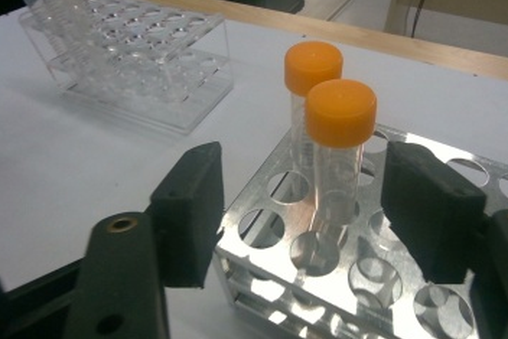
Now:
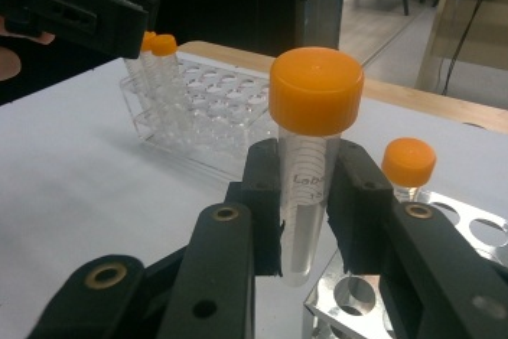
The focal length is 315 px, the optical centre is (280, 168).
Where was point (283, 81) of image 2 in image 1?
moved
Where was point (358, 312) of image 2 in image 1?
[266, 246]
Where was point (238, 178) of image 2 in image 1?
[172, 125]
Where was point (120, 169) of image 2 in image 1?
[37, 122]
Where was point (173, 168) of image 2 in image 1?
[99, 118]
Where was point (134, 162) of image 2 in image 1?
[54, 114]
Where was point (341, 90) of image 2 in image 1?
moved
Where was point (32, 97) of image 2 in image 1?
out of view
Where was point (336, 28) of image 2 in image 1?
out of view
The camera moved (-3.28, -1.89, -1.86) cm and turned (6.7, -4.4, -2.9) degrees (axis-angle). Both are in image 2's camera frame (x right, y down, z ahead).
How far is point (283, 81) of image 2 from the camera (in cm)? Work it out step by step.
In image 1: it moved, so can't triangulate
Depth by eye ~ 6.3 cm
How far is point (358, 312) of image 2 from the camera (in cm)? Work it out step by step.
In image 1: (266, 246)
Lens distortion: small
Without the rotation = (266, 246) rotated by (-6.7, 4.4, 2.9) degrees = (285, 286)
Shift in x = 285 - 358 = -73 px
Pixels from centre = 285 - 280 = 5 px
Depth = (focal length * move right - pixels from centre * move ahead) / shift = (315 * (-3.28) - 5 * (-1.86)) / (-73) = (-1033.2 - (-9.3)) / (-73) = -1023.9 / (-73) = 14.0 cm
